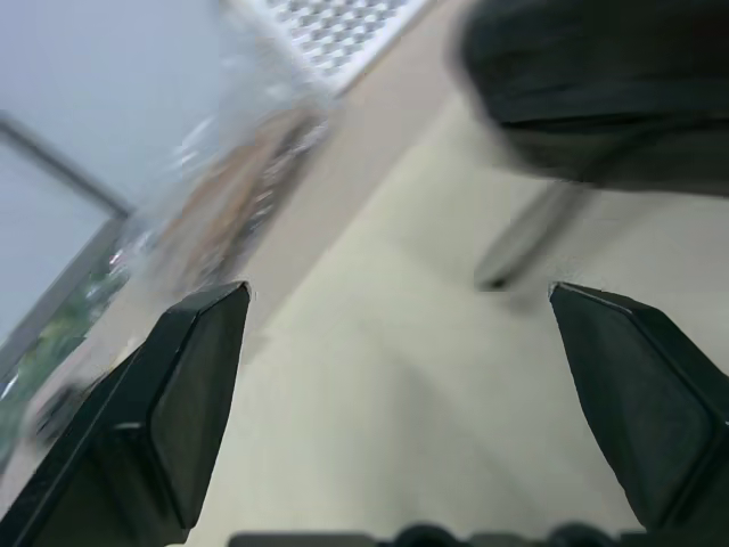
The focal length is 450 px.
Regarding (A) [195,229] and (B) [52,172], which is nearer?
(A) [195,229]

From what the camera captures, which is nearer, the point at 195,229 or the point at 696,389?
the point at 696,389

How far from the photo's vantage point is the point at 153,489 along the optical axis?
0.06 m

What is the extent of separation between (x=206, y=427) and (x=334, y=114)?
14.93 inches

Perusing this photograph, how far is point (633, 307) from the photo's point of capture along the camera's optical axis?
7.8cm

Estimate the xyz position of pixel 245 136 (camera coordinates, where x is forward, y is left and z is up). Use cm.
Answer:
(45.9, 12.1, 14.2)

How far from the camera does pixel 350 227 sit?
11.76 inches

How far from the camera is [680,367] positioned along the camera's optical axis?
65 millimetres

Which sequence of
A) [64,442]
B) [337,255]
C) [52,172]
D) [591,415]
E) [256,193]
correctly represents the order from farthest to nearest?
[52,172], [256,193], [337,255], [591,415], [64,442]

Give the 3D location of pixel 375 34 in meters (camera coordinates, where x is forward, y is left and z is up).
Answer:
(0.416, -0.010, 0.222)

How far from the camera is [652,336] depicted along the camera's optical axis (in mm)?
71

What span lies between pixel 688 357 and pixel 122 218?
75.9 cm

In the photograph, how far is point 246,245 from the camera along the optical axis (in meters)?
0.34

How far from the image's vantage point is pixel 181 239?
420 mm

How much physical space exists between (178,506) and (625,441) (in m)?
0.07

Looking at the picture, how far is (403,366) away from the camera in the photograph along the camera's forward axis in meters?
0.19

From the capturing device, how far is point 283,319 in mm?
284

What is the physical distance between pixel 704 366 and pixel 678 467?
1.5cm

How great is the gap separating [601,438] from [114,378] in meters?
0.08

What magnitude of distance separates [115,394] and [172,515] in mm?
22

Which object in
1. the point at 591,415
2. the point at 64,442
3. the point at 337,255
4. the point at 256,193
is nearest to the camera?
the point at 64,442

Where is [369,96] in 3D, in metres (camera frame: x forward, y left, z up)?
(0.428, -0.005, 0.170)

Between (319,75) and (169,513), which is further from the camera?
(319,75)
